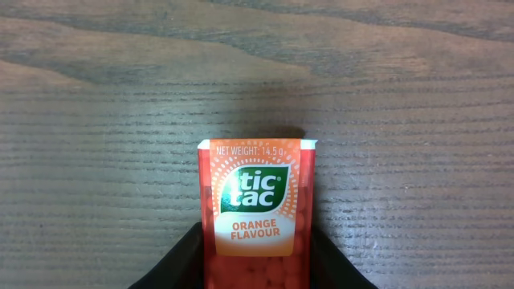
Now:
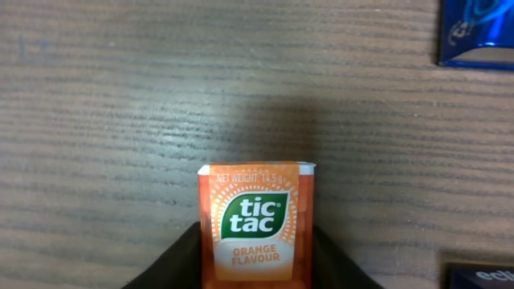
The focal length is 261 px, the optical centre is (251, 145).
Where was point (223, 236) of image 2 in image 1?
moved
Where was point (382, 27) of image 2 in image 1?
out of view
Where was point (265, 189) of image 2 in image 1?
moved
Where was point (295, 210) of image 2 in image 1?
moved
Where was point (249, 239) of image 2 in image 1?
moved
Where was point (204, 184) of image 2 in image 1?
moved
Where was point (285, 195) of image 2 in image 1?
moved
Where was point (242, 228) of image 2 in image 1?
moved
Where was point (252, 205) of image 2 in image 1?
moved
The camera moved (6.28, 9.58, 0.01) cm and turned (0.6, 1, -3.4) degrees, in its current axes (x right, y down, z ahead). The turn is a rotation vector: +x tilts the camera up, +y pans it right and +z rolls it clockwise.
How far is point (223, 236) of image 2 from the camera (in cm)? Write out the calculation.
Same point in image 1: it moved, so can't triangulate
Estimated depth ≈ 7.4 cm
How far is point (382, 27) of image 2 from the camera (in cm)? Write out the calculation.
Same point in image 1: out of view, so can't triangulate
Estimated depth ≈ 10.0 cm
